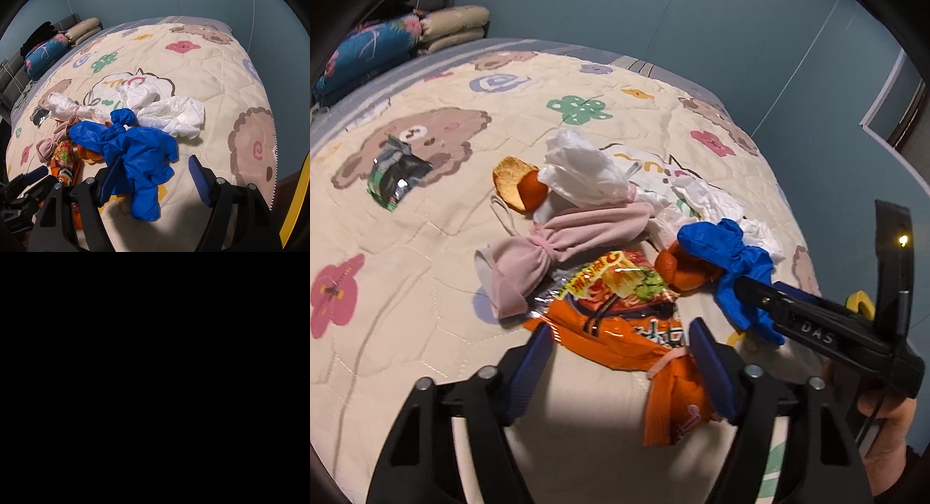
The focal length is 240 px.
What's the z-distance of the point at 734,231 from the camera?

Approx. 18.1 cm.

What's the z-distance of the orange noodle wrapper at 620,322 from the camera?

Approx. 12.3 cm.

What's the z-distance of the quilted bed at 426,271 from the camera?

Approx. 12.4 cm.

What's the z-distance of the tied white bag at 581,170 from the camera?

Approx. 14.3 cm.

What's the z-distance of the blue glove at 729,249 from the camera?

Approx. 16.4 cm.

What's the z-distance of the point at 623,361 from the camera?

Approx. 12.5 cm.

